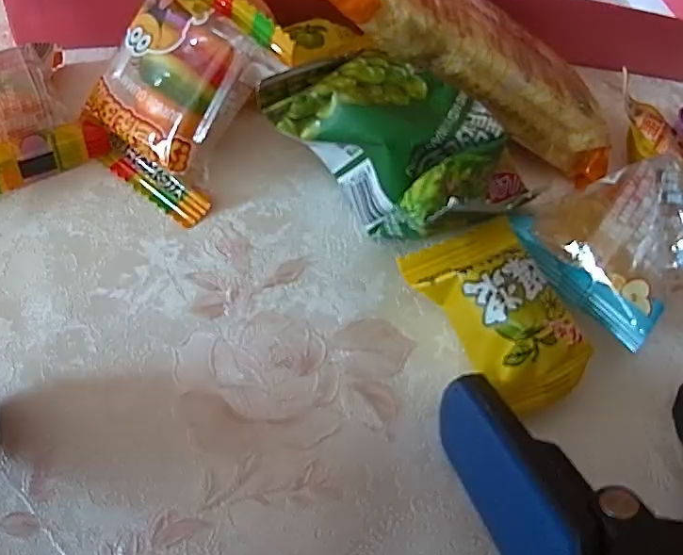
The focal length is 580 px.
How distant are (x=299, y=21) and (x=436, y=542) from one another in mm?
144

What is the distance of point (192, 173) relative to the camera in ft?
0.440

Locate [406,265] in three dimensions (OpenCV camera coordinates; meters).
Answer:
(0.015, -0.003, 0.130)

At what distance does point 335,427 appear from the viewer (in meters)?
0.116

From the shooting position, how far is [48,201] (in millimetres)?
129

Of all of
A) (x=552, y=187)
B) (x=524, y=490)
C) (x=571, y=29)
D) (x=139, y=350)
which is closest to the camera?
(x=524, y=490)

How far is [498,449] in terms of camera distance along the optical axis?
0.092 meters

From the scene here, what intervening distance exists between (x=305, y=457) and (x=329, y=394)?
1.4cm

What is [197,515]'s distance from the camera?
3.98 inches

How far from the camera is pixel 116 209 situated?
0.132m

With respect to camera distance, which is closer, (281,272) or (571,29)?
(281,272)

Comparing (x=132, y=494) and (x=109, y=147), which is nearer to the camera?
(x=132, y=494)

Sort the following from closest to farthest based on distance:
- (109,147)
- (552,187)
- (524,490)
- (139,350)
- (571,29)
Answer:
(524,490)
(139,350)
(109,147)
(552,187)
(571,29)

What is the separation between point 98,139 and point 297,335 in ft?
0.231

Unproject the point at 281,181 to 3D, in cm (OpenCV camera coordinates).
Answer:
(-1.5, -2.5, 14.5)

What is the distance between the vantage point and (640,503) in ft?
0.244

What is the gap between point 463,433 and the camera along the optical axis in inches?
4.19

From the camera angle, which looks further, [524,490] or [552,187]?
[552,187]

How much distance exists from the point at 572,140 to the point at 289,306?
0.091m

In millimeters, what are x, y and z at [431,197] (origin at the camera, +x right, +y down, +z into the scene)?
(18, -16, 114)

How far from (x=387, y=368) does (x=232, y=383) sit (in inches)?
1.32

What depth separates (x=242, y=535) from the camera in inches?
3.97

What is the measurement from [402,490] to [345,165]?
71 mm
